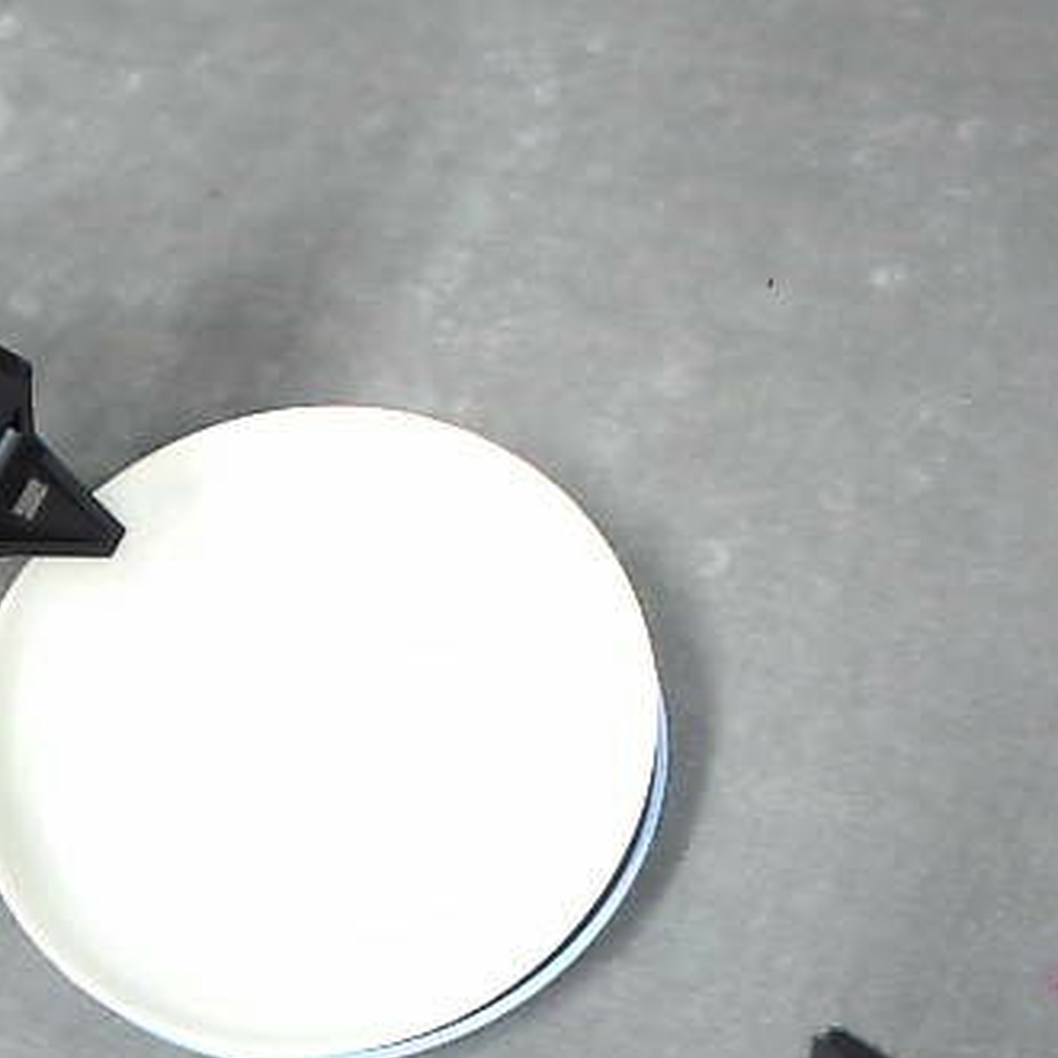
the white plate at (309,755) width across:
21.0 cm
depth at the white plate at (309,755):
45.1 cm
